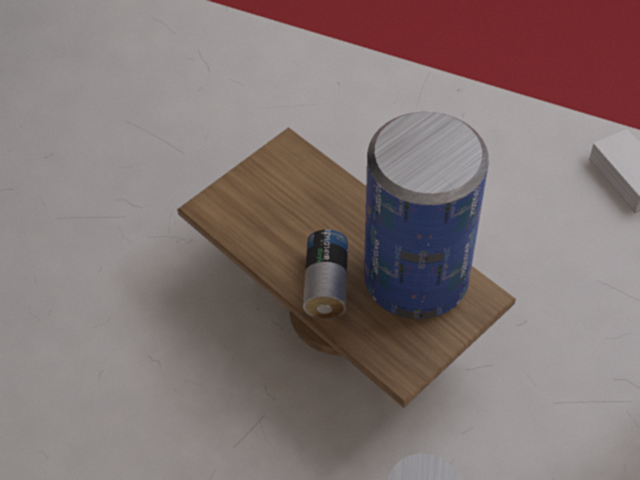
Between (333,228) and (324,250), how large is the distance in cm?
4.5

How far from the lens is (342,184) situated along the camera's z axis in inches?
29.08

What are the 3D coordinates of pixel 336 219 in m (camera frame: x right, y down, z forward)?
(0.011, -0.013, 0.721)

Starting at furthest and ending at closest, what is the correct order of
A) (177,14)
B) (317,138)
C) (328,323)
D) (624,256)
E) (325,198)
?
1. (177,14)
2. (317,138)
3. (624,256)
4. (325,198)
5. (328,323)

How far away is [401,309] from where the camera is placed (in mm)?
664

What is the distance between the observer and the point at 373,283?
2.182ft

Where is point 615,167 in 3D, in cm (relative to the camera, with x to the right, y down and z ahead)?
(21.8, -5.4, 81.1)

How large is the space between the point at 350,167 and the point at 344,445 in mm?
232

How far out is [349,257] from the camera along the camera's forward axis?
703 millimetres

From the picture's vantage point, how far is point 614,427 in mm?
708

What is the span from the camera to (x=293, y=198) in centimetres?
73.2

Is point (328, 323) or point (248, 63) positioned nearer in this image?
point (328, 323)

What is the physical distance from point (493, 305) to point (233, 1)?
1.594 metres

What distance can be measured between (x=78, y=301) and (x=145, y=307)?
0.048 m

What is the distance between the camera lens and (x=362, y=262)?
70.0 cm

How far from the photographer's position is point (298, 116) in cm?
87.3

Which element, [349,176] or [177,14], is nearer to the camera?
[349,176]
